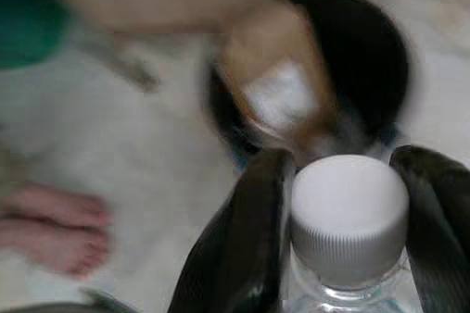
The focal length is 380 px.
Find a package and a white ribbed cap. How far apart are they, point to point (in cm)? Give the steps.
Package: pixel (274, 71), depth ≈ 63.7 cm
White ribbed cap: pixel (349, 197), depth ≈ 8.4 cm
Gap in the image plane ≈ 12.0 cm
Depth gap = 63.7 − 8.4 = 55.3 cm
Total distance = √(gap in the image plane² + depth gap²) = √(12.0² + 55.3²) = 56.6 cm
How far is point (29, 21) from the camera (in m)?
0.913
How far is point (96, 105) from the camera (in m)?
0.855
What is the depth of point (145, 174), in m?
0.799
